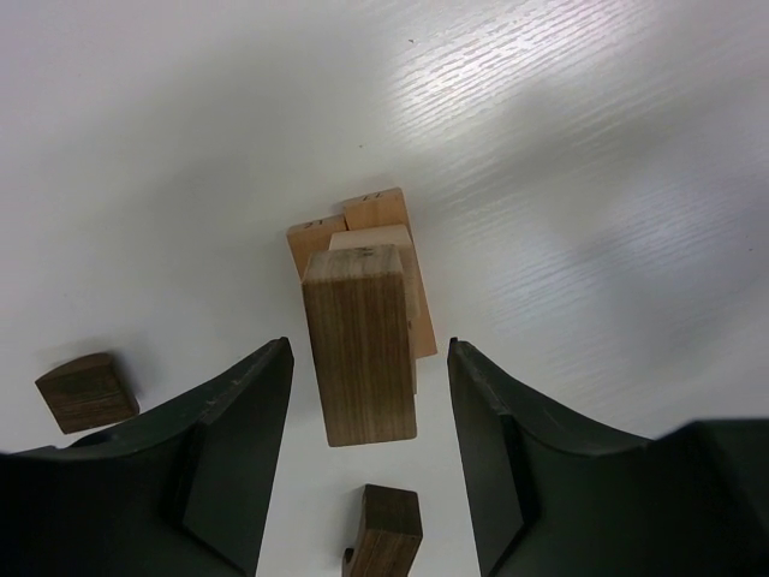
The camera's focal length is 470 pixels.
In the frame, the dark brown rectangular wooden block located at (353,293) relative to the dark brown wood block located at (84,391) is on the right.
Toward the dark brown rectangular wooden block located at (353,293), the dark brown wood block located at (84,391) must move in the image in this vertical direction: up.
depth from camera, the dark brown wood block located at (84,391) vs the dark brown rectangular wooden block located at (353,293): farther
